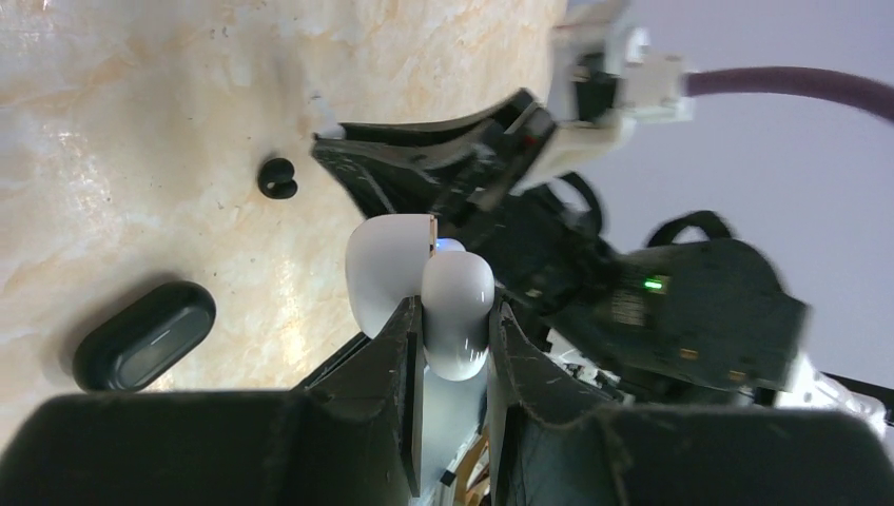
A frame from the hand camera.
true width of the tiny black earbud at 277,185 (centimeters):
1.9
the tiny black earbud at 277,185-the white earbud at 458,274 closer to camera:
white earbud
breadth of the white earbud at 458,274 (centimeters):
1.9
